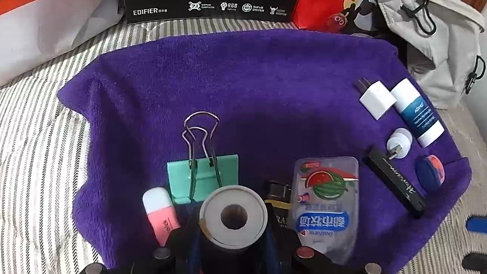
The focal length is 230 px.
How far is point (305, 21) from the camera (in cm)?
25.5
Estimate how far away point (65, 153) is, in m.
0.141
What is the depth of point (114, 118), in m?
0.130
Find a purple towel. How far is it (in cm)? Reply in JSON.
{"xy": [282, 94], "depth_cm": 18.9}
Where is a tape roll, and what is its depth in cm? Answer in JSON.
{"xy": [232, 216], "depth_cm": 10.7}
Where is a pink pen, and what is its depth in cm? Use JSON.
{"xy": [158, 206], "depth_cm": 11.9}
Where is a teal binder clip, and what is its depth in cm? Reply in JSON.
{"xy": [193, 179], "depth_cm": 12.6}
